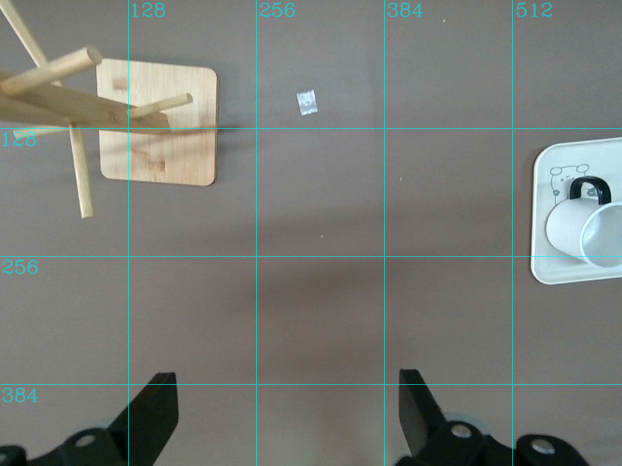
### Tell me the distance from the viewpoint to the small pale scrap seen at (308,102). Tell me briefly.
Estimated at 529 millimetres.

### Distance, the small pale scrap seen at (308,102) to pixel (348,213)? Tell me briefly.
About 169 millimetres, straight-line.

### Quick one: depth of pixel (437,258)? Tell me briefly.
Depth: 587 millimetres.

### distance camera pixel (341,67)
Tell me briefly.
About 520 millimetres.

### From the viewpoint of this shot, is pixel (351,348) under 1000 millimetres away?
yes

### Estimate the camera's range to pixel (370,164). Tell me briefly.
551 millimetres, roughly.

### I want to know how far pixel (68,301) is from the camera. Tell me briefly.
That's 582 millimetres.

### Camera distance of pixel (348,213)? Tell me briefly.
That's 566 millimetres.

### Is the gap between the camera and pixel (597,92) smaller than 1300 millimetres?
yes

